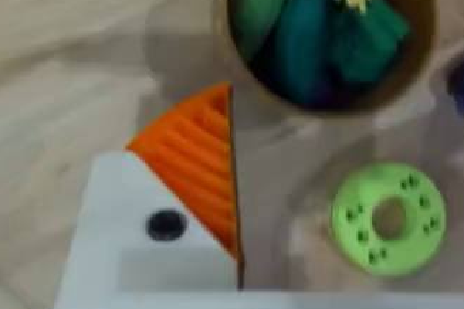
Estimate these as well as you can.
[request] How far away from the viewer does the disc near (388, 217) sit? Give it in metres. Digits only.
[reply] 0.416
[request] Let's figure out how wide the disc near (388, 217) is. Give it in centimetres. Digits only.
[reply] 9.4
